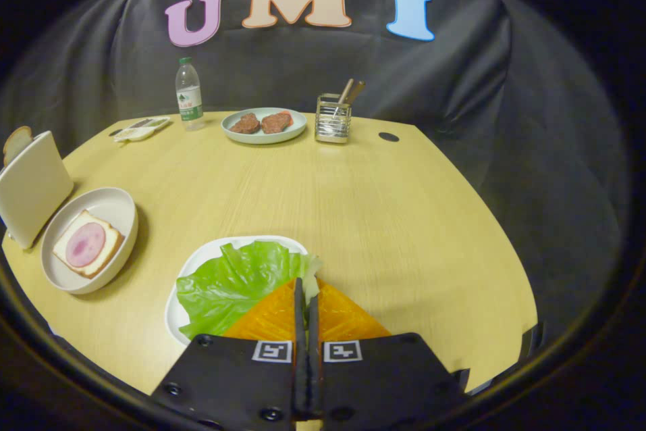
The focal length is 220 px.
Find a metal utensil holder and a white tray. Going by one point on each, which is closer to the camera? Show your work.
Metal utensil holder: pixel (333, 119), depth ≈ 44.9 cm
White tray: pixel (190, 265), depth ≈ 20.1 cm
Depths: 20.1 < 44.9
Answer: white tray
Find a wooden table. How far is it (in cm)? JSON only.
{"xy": [305, 194], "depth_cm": 33.3}
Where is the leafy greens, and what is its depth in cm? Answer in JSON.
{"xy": [231, 282], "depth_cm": 16.5}
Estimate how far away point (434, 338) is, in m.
0.16
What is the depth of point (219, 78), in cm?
68.5
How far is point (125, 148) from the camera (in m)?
0.47
